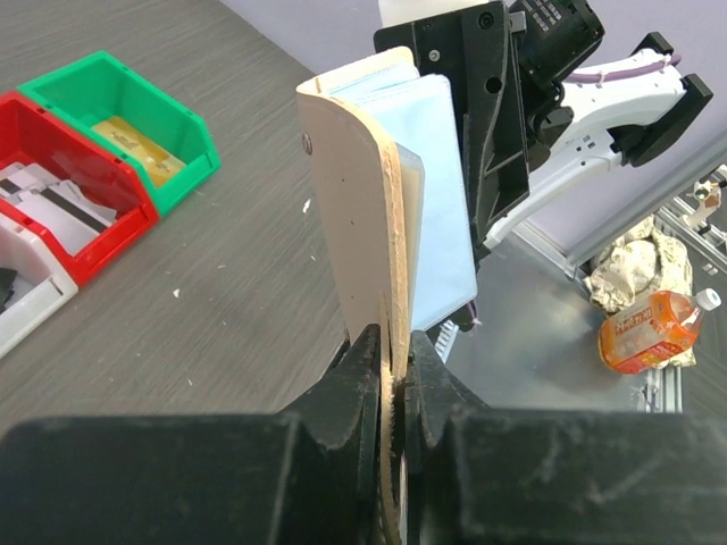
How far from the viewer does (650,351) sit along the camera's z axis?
2.444 ft

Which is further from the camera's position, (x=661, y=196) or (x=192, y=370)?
(x=661, y=196)

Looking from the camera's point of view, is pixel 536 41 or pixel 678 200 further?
pixel 678 200

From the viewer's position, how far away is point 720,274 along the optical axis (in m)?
1.197

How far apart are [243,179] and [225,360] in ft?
0.885

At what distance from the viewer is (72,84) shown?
0.580 metres

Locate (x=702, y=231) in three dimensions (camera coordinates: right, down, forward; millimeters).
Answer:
(906, -111, 1238)

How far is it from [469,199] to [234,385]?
0.403m

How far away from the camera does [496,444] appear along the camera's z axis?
32 millimetres

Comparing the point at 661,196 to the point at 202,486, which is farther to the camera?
the point at 661,196

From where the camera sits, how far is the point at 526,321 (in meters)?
0.797

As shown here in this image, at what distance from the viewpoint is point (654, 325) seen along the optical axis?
729 mm

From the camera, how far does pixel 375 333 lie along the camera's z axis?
0.430 feet

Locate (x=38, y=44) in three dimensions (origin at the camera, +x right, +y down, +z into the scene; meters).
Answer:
(-0.423, -0.297, 0.669)

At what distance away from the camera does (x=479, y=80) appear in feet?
0.771

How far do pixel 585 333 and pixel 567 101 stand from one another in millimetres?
554

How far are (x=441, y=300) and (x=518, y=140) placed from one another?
0.112 metres
